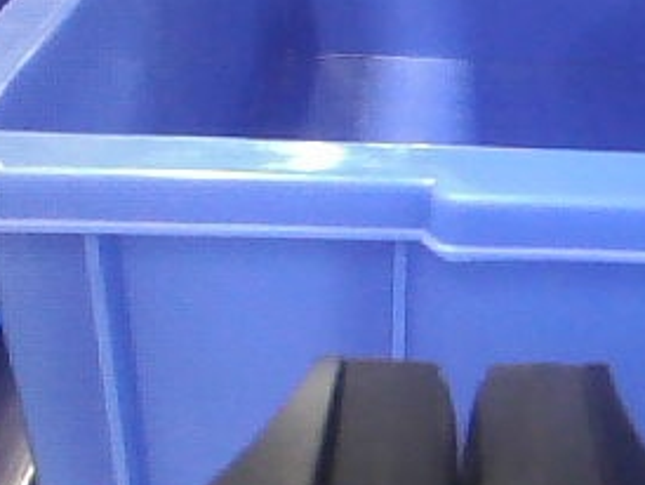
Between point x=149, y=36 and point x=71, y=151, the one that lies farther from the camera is point x=149, y=36.
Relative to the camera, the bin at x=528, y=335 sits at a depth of 0.266 m.
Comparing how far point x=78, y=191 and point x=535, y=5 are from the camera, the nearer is point x=78, y=191.
